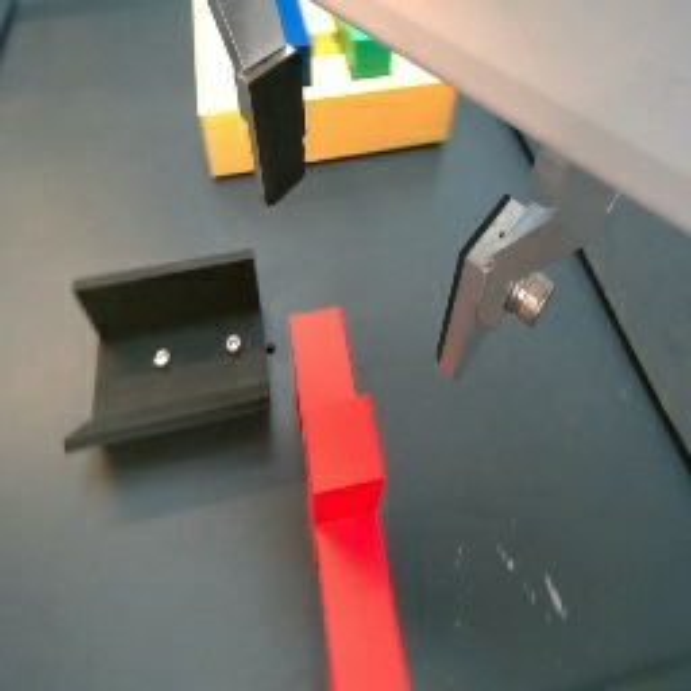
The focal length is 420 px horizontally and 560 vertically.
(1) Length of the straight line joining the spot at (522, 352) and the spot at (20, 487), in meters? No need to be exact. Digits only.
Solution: 0.36
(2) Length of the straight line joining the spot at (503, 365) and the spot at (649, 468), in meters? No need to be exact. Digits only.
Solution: 0.11
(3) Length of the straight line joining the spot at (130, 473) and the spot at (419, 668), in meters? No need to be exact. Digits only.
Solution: 0.20
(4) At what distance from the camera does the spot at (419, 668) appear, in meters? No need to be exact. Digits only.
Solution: 0.23
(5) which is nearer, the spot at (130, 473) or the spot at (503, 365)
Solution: spot at (130, 473)
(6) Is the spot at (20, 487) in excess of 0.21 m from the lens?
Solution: yes
